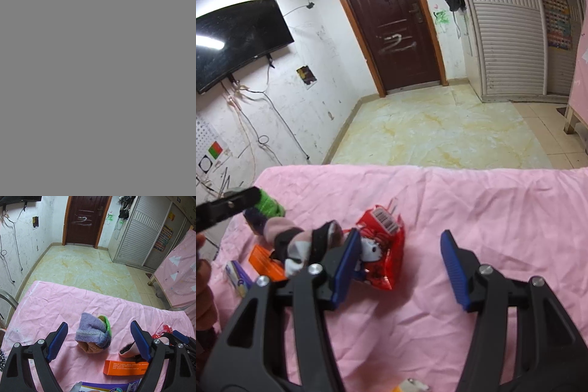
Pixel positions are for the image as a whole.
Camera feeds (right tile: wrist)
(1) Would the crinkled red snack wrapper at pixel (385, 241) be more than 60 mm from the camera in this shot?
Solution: Yes
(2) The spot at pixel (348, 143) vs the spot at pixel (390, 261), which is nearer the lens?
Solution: The spot at pixel (390, 261)
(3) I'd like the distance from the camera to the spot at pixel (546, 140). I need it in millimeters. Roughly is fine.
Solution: 1011 mm
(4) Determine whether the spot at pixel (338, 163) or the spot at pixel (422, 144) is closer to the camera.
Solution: The spot at pixel (422, 144)
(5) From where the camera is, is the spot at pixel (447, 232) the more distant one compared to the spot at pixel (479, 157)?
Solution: No
